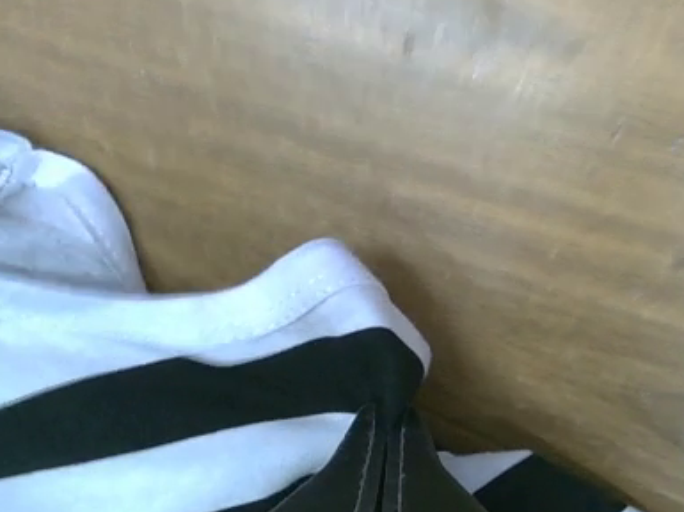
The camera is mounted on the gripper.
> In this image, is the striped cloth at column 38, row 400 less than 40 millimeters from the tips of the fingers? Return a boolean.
false
